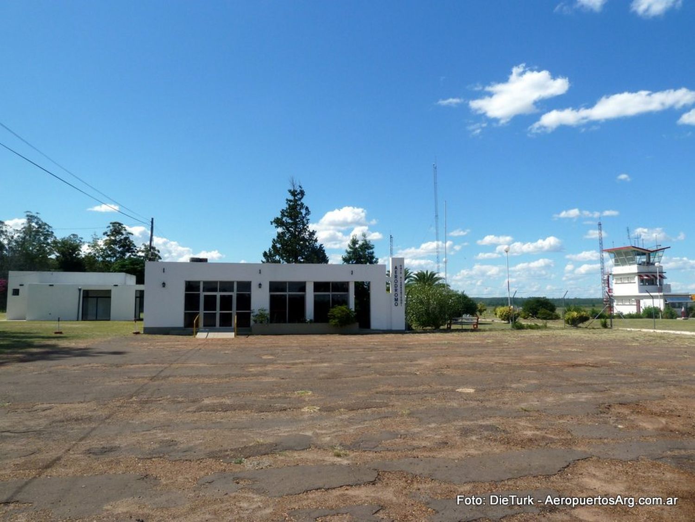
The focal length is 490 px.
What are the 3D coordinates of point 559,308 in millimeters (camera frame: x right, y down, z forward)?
(24860, 5624, 57594)

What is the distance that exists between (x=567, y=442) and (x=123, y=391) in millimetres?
8708

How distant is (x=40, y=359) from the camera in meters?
15.7

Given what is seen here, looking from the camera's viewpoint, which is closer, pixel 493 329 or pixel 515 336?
pixel 515 336

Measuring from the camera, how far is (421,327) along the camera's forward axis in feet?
112

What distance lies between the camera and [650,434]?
24.4 ft

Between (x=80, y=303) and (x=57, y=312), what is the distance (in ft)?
6.43

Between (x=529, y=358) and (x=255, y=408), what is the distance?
11.1m

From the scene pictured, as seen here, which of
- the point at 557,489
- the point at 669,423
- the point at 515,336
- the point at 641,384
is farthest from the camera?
the point at 515,336

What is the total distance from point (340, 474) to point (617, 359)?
46.8ft

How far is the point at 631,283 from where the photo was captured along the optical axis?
2945 inches

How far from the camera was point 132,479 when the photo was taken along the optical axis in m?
5.50

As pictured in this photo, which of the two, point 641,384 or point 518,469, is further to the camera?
point 641,384

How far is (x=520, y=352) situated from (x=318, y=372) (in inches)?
357

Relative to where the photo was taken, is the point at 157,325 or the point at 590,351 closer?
the point at 590,351

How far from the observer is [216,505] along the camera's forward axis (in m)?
4.82

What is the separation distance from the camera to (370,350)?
1966cm

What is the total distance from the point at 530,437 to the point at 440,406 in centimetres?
222

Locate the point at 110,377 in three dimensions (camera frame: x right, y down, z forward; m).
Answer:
(-5.98, 2.94, 12.42)

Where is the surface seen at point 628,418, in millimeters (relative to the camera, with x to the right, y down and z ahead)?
(4797, 2685, 8383)

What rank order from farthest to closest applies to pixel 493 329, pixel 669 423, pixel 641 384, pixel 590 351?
pixel 493 329, pixel 590 351, pixel 641 384, pixel 669 423

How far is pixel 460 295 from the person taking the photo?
35062mm

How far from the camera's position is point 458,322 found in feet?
143
